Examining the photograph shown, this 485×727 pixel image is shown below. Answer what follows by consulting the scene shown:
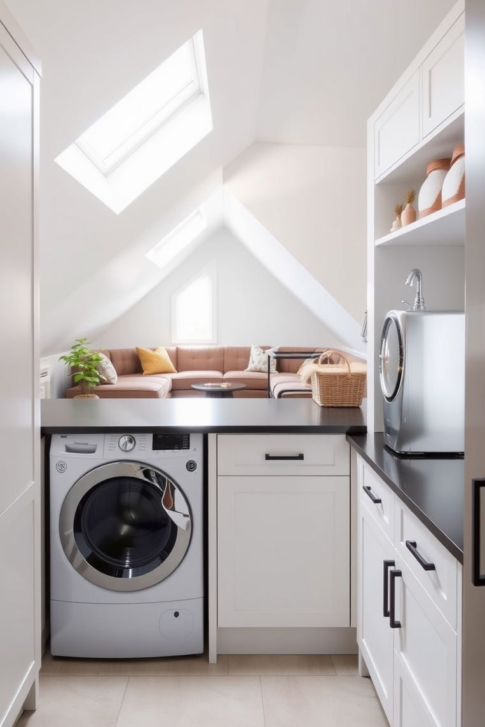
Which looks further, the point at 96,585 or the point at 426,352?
the point at 96,585

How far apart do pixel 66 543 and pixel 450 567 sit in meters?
1.46

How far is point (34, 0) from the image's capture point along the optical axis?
1747 millimetres

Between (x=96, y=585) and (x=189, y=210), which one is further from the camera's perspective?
(x=189, y=210)

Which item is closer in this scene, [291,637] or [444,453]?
[444,453]

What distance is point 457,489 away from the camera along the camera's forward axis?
151 cm

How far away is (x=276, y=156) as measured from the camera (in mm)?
5069

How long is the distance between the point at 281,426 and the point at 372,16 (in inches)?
76.9

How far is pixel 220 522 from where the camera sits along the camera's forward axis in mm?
2216

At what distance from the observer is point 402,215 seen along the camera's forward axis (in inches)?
78.4

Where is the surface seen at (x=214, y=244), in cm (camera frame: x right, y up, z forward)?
(-40, 170, 837)

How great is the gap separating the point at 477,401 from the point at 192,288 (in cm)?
763

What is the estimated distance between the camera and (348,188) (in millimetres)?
5001

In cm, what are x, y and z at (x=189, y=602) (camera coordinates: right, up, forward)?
(-20, -89, 222)

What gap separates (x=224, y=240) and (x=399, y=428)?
6.88 meters

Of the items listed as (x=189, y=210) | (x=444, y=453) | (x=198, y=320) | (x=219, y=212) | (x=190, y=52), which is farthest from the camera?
(x=198, y=320)

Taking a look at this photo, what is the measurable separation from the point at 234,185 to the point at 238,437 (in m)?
3.44

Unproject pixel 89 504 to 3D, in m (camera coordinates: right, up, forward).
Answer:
(-0.56, -0.52, 2.18)

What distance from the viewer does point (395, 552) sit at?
1.63 metres

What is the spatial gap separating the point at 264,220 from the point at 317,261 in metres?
0.59

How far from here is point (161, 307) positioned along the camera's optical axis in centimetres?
830

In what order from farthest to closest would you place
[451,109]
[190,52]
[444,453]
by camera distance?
[190,52], [444,453], [451,109]

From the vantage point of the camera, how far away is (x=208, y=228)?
301 inches
